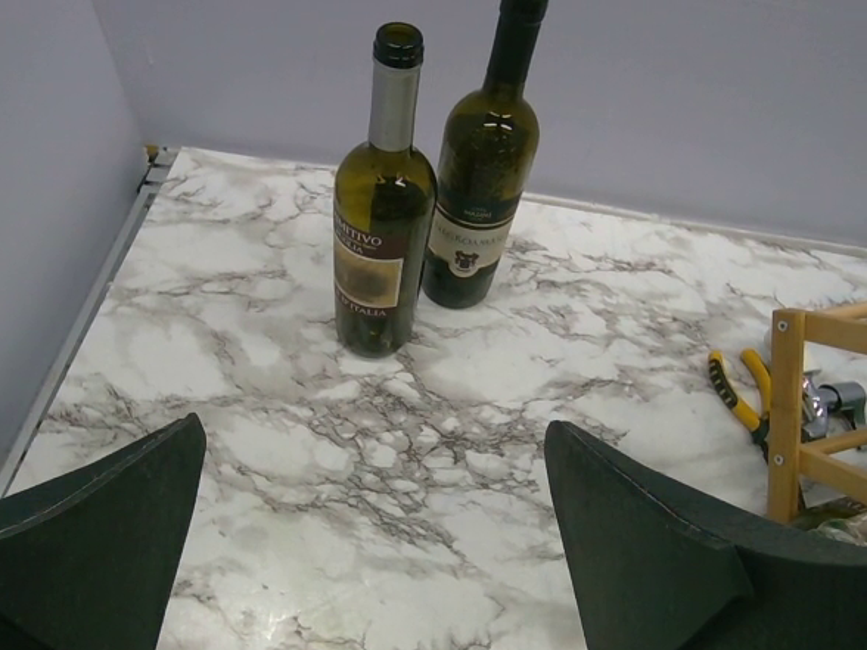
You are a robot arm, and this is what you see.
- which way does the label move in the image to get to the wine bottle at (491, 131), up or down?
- Up
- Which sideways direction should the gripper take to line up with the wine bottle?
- Right
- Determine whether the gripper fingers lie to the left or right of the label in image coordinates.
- Right
